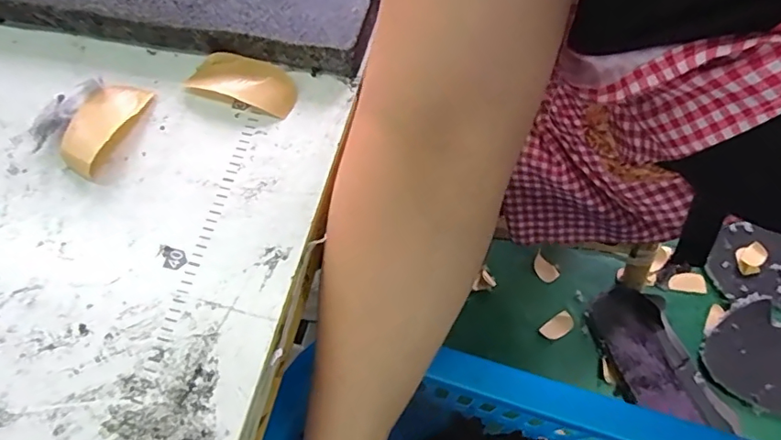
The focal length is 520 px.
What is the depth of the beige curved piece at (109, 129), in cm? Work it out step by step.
Endpoints: (140, 88), (74, 171)
Actual size: about 6.2 cm
Apparent size = sqrt((140 - 74)^2 + (171 - 88)^2) = 106 px
Distance from the camera = focal length * actual size / apparent size = 520 * 6.2 / 106 = 30.4 cm
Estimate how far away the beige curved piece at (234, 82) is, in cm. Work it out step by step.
Endpoints: (196, 68), (297, 98)
Actual size: about 6.3 cm
Apparent size = sqrt((297 - 196)^2 + (98 - 68)^2) = 105 px
Distance from the camera = focal length * actual size / apparent size = 520 * 6.3 / 105 = 31.2 cm
